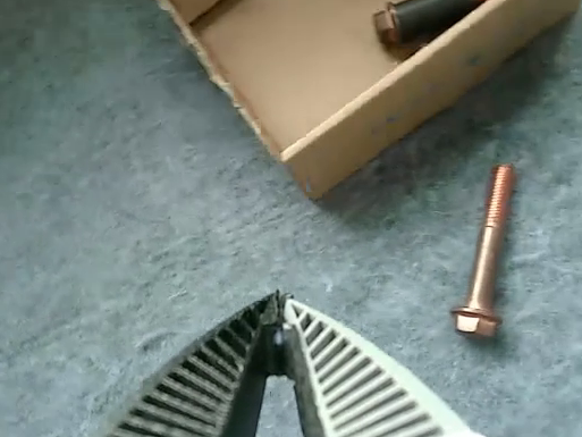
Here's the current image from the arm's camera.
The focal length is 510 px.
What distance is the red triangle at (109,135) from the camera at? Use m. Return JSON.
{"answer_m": null}

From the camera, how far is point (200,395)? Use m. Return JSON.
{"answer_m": 0.095}

